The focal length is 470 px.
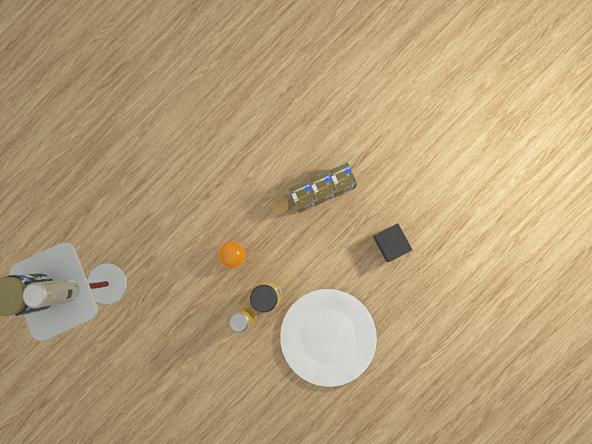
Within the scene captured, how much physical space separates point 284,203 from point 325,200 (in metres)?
0.119

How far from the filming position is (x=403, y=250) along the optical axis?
1242 millimetres

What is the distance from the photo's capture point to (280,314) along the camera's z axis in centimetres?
133.4

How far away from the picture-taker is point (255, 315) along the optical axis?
1.316 meters

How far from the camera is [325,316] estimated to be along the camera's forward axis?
1.319 m

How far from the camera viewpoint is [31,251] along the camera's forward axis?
1.404 m

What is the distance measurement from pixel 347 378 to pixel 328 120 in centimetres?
73.4

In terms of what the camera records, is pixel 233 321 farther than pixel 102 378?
No

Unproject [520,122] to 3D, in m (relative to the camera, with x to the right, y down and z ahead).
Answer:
(0.633, -0.281, 1.315)

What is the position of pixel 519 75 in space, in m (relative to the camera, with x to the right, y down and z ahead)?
(0.635, -0.417, 1.324)

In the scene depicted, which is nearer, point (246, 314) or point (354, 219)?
point (246, 314)

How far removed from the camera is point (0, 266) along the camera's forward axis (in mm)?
1409

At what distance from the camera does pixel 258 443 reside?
4.315 ft

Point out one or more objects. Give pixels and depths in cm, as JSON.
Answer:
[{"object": "can", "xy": [266, 297], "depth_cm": 123.0}, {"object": "box", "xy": [392, 243], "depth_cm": 124.6}, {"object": "cylinder", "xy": [280, 205], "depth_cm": 133.3}]

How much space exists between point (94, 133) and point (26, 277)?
547 mm

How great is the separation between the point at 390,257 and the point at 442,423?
48.4 cm

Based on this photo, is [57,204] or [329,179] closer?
[329,179]

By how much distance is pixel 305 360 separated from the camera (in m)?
1.312
